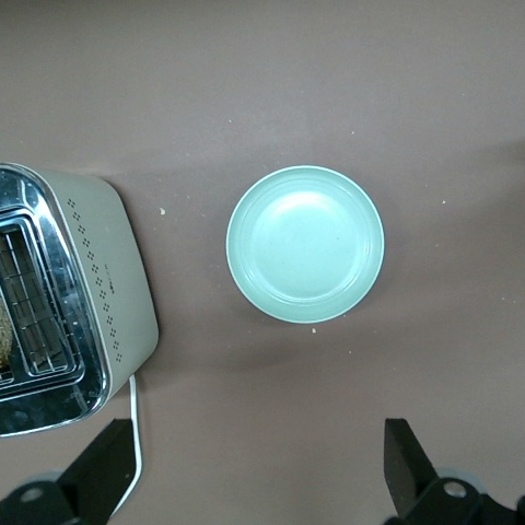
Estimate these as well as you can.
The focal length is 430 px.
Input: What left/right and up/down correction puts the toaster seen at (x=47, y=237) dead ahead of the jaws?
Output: Left: 7.9 inches / up: 2.7 inches.
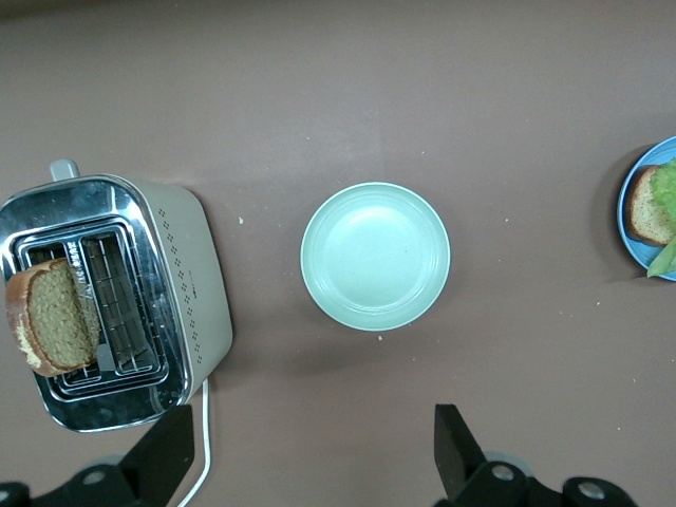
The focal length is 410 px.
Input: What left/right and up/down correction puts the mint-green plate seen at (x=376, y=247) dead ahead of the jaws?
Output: Right: 2.3 inches / up: 1.6 inches.
